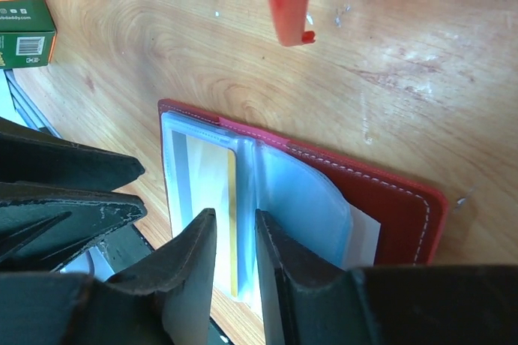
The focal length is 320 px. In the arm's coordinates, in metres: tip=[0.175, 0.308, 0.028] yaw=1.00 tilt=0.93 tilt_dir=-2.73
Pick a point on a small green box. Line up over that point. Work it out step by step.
Small green box: pixel (6, 28)
Where the gripper would land: (234, 213)
Gap right in the picture ≈ -0.261 m
Gap up in the picture ≈ 0.088 m
Picture right, in the arm's axes = (cos(yaw), sin(yaw)) = (cos(1.00), sin(1.00)) = (0.540, 0.841)
Picture up, in the arm's axes = (-sin(yaw), cos(yaw)) = (-0.841, 0.540)
Move = gap right · picture right + gap up · picture up = -0.261 · (0.540, 0.841) + 0.088 · (-0.841, 0.540) = (-0.215, -0.172) m
Goal = tip + move = (0.175, 0.308) + (-0.215, -0.172) = (-0.040, 0.136) m
Length of the move = √((-0.215)² + (-0.172)²) = 0.275 m
Lined up already (within 0.02 m)? 0.275 ≥ 0.02, so no
